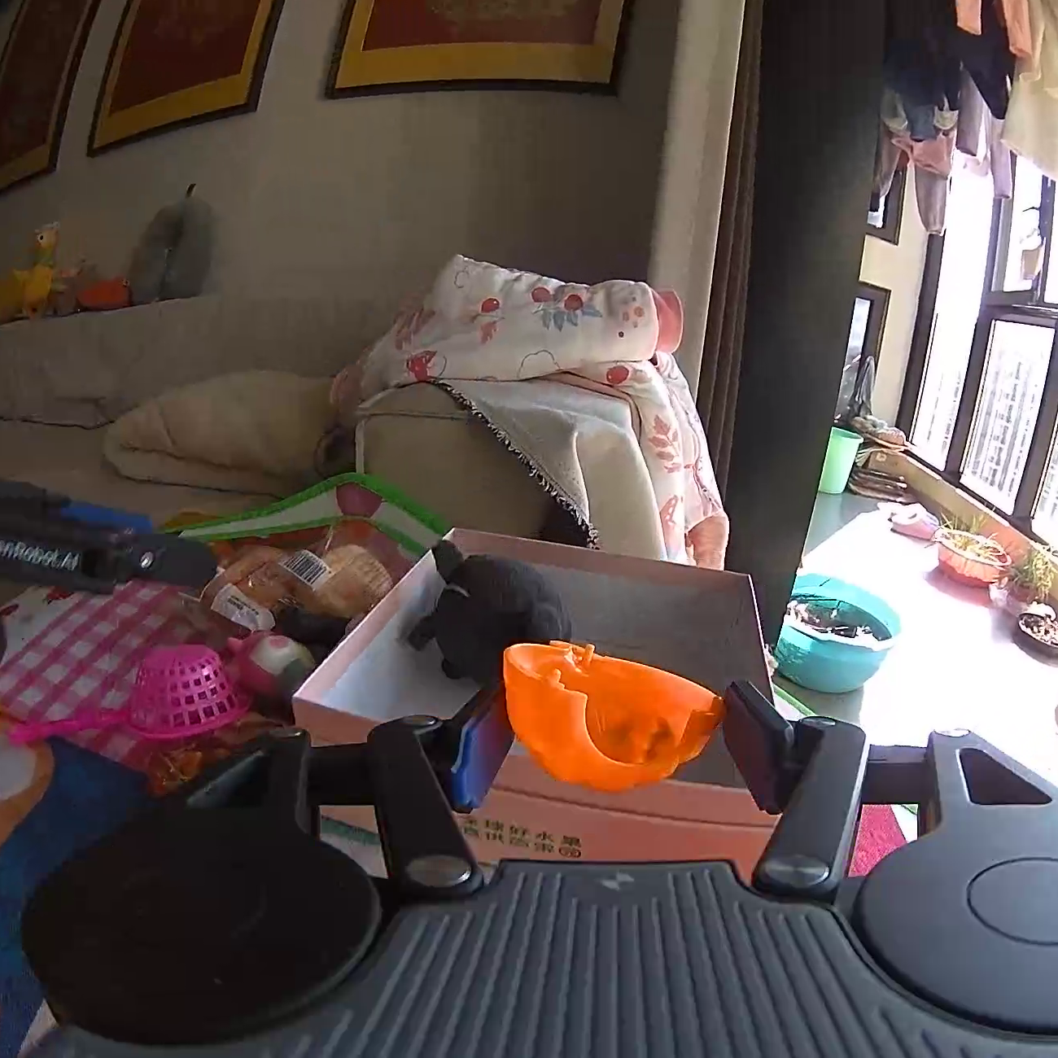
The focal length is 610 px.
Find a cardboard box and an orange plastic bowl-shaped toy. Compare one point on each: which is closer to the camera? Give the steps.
Cardboard box: pixel (682, 618), depth ≈ 38.8 cm
Orange plastic bowl-shaped toy: pixel (609, 725), depth ≈ 11.8 cm
Depths: 11.8 < 38.8
Answer: orange plastic bowl-shaped toy
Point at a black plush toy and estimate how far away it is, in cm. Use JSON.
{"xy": [492, 604], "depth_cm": 30.1}
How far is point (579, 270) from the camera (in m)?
1.196
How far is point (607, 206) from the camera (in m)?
1.145
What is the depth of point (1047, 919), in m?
0.041
